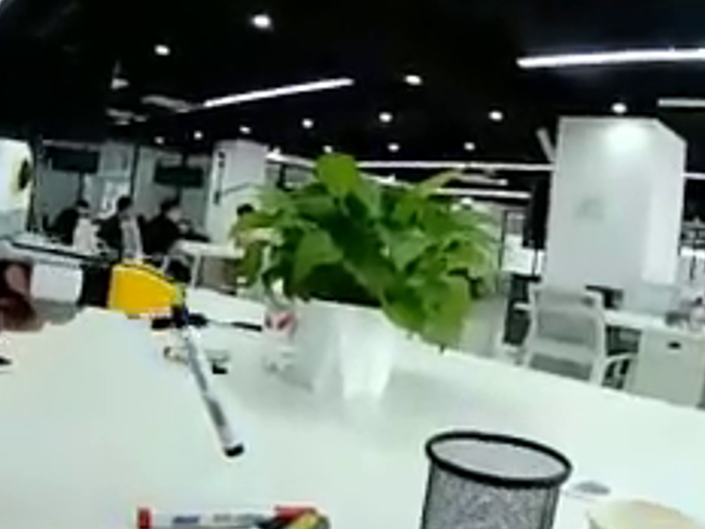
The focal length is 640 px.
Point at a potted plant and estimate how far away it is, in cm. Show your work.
Pixel: (378, 259)
Opposite edges: (313, 171), (409, 329)
Apparent span = √((409 - 313)² + (329 - 171)²) = 185 px
True span ≈ 25.3 cm
Depth = focal length × true span / apparent span = 640 × 25.3 / 185 = 87.5 cm
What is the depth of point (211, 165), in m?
5.52
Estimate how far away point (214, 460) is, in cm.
56.7
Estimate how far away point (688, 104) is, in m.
4.65
